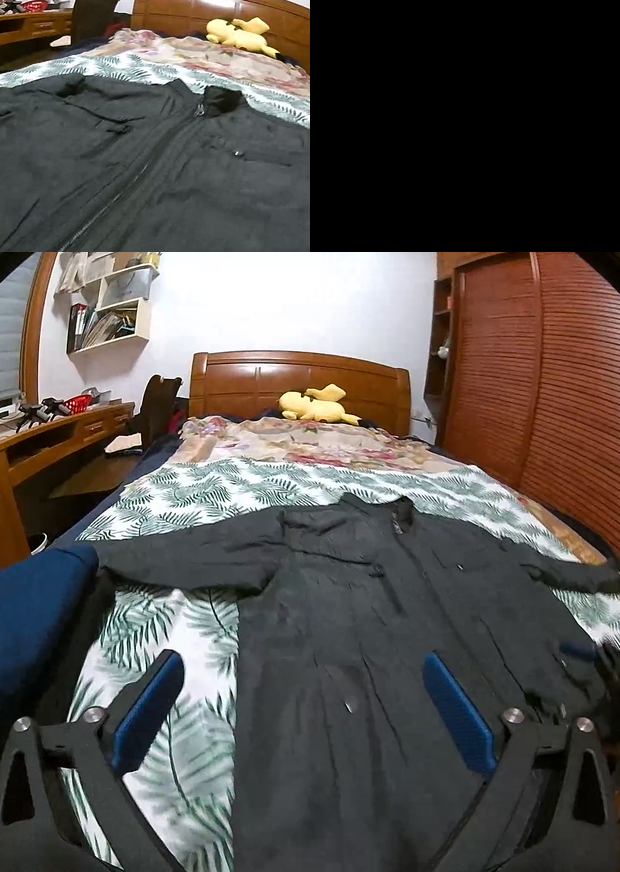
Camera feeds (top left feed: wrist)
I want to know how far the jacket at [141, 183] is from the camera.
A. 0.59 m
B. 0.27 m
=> B
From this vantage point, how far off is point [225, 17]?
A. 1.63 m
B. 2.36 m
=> A
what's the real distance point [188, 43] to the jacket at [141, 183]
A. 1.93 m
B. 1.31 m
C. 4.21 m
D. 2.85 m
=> B
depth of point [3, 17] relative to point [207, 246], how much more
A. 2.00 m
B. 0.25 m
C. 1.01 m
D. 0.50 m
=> C
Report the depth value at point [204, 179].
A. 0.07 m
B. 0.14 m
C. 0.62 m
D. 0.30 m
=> D
